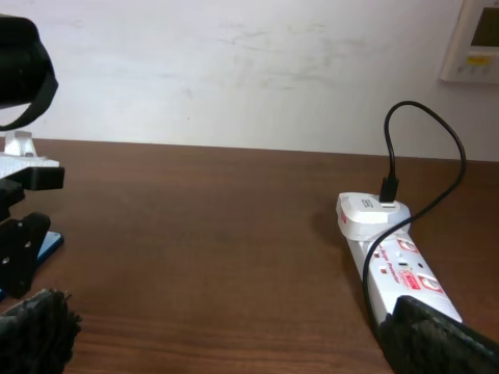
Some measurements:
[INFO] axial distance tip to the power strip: 17.8cm.
